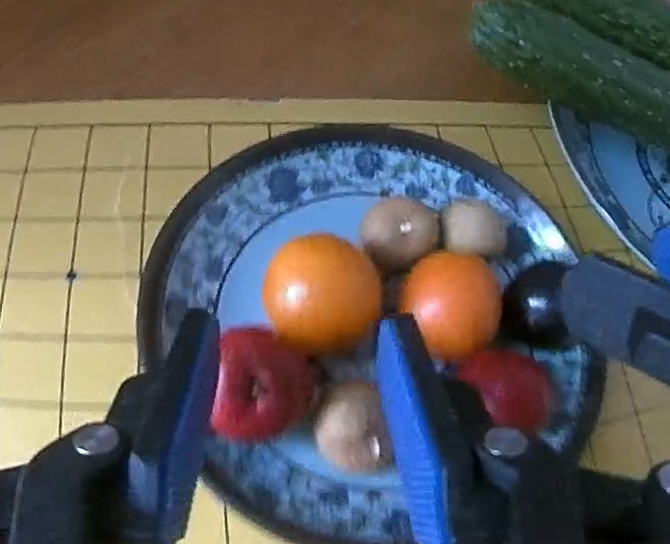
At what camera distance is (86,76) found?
0.23m

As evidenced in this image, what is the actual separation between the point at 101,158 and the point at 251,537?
0.14 metres

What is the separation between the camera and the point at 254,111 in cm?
22.9

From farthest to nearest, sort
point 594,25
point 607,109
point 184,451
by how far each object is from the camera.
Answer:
point 594,25, point 607,109, point 184,451

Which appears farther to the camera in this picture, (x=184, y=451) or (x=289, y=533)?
(x=289, y=533)

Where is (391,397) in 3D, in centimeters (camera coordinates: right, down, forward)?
(1.1, 2.4, 10.9)

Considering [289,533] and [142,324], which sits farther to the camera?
[142,324]

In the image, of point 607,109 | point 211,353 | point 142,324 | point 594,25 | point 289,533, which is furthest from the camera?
point 594,25

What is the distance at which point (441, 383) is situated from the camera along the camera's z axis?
0.10 metres

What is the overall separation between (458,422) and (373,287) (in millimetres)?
80

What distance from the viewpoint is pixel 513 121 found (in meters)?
0.25

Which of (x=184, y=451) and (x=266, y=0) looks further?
(x=266, y=0)

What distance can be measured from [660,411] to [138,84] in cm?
24.7

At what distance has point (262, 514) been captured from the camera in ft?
0.47

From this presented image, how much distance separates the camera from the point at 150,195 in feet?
0.66

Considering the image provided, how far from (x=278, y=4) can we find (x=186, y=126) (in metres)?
0.10

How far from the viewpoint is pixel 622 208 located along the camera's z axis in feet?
0.74

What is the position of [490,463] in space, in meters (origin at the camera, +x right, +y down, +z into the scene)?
(0.022, 0.028, 0.079)

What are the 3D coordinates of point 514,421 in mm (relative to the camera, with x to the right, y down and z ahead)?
(48, 41, 151)

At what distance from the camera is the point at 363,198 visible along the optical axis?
0.687ft

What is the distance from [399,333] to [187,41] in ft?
0.65

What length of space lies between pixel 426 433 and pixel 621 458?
132 mm

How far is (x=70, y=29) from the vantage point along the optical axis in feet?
0.80
